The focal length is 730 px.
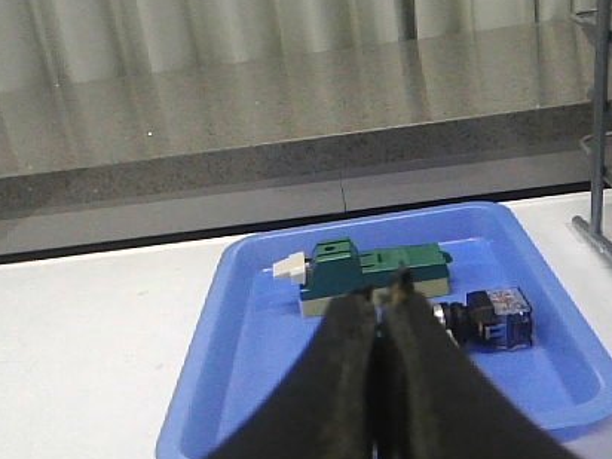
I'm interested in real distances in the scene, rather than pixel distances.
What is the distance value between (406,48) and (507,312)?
71.8 cm

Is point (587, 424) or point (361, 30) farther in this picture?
point (361, 30)

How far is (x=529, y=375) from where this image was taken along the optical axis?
0.457m

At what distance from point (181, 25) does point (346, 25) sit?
10.54 inches

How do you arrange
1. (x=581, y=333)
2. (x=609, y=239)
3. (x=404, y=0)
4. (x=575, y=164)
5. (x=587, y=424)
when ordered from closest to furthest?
(x=587, y=424) → (x=581, y=333) → (x=609, y=239) → (x=575, y=164) → (x=404, y=0)

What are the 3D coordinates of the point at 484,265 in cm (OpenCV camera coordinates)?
(14.8, 3.0, 60.1)

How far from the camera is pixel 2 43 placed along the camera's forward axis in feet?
3.954

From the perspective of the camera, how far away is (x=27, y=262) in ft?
2.580

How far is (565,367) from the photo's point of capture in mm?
441

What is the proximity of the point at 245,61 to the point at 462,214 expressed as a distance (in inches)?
25.38

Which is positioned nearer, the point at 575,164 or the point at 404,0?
the point at 575,164

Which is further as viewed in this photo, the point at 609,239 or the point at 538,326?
the point at 609,239

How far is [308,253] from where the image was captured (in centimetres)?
65.6

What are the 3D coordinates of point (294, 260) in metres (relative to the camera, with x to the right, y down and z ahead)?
(-0.008, 0.024, 0.574)

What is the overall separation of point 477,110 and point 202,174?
280mm

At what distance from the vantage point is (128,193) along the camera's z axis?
75.0cm

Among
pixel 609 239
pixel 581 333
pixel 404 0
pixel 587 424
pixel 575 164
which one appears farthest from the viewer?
pixel 404 0

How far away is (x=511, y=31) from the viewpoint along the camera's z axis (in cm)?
110.1

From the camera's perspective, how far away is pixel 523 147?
2.302 feet

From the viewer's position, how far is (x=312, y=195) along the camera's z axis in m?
0.741

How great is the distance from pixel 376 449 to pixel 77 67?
119.0cm

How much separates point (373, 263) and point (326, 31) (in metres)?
0.693

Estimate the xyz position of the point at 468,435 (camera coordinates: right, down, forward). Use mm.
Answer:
(16, 20, 72)
